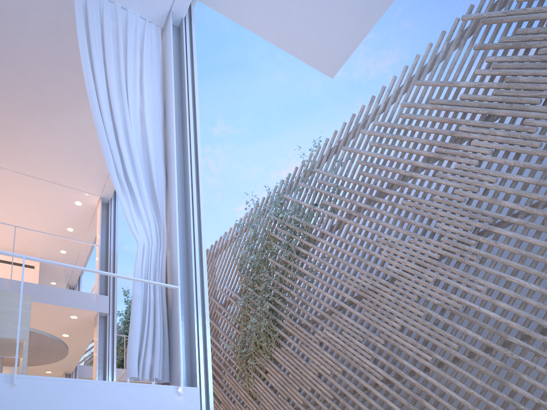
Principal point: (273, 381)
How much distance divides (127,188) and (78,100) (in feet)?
4.73

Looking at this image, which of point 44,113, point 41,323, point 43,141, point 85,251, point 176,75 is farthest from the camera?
point 85,251

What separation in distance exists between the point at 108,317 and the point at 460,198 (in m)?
2.93

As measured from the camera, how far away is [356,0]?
2.87m

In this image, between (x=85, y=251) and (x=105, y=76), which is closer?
(x=105, y=76)

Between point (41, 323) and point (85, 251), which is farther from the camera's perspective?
point (85, 251)

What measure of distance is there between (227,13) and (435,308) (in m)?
2.40

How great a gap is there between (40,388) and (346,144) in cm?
354

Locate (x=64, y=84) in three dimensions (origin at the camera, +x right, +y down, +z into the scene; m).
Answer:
(-1.44, -2.05, 3.03)

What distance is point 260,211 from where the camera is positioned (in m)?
4.94

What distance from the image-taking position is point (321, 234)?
4148 millimetres

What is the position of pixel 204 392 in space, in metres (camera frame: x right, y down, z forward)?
(-0.33, 0.05, 2.07)

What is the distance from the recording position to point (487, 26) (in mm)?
3035

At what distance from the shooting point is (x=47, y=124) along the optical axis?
332cm

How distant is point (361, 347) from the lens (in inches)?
139

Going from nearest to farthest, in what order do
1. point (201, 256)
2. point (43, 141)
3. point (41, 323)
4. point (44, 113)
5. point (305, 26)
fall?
point (201, 256) → point (305, 26) → point (44, 113) → point (43, 141) → point (41, 323)

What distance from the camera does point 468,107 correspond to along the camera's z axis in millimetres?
3021

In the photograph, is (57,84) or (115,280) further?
(115,280)

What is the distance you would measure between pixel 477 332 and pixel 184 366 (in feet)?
6.32

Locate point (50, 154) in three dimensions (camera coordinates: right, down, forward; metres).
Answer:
(-1.82, -1.86, 3.59)

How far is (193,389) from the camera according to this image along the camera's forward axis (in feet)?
6.72

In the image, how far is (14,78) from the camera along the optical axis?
116 inches

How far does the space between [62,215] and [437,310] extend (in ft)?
12.6
